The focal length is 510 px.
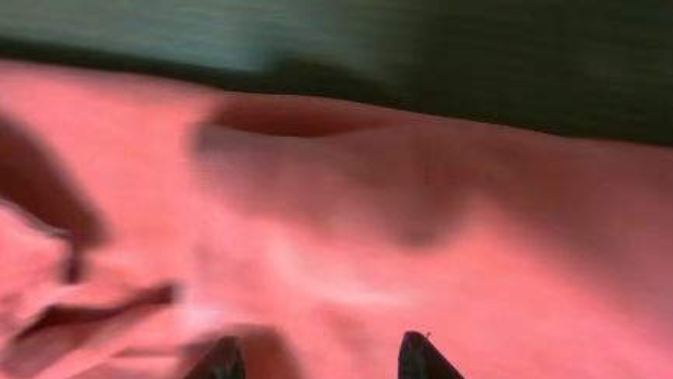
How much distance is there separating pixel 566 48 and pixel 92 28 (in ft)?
0.470

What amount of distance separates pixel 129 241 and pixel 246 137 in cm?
4.9

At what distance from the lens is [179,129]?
0.147 meters

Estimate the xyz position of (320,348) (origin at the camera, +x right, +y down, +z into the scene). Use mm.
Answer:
(-5, 49, 156)

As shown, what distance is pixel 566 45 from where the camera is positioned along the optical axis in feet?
0.486

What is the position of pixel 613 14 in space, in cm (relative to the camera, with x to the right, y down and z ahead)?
(7.9, -5.0, 14.6)

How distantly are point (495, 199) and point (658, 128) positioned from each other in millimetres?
57

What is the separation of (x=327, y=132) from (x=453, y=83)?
0.133 feet

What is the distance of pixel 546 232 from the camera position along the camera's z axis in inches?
5.50

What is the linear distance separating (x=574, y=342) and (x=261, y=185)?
0.100 m

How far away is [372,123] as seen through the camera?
15.0cm

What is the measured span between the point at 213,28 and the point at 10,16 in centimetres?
6.6

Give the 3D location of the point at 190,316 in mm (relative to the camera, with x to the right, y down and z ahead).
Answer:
(-45, 39, 153)

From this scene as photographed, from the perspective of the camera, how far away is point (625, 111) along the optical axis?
5.95 inches

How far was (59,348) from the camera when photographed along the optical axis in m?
0.149

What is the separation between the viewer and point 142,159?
14.7 cm

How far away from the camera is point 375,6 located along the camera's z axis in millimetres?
149

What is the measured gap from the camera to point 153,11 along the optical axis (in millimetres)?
152
